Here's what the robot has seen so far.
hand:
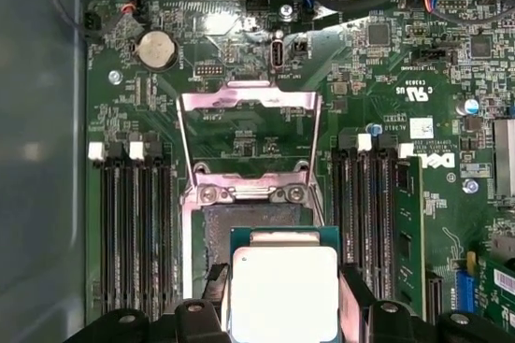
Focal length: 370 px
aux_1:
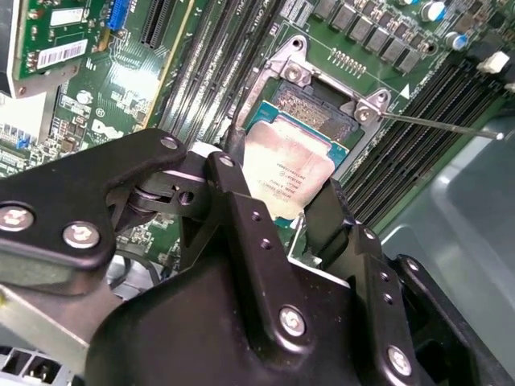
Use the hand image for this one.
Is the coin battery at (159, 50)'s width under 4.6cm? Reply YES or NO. YES
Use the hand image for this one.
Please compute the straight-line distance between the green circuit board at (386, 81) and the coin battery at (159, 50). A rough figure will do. Roughly 13cm in a straight line.
